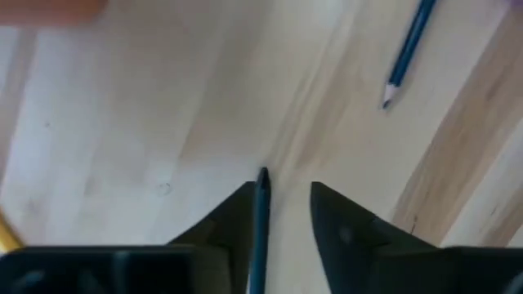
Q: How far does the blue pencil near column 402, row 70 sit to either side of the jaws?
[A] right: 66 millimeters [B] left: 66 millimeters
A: [A]
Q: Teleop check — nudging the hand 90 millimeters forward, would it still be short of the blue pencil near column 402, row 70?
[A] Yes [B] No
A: [B]
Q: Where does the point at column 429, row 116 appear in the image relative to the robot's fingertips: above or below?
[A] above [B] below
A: [A]
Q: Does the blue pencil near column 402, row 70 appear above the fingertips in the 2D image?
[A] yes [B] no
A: [A]
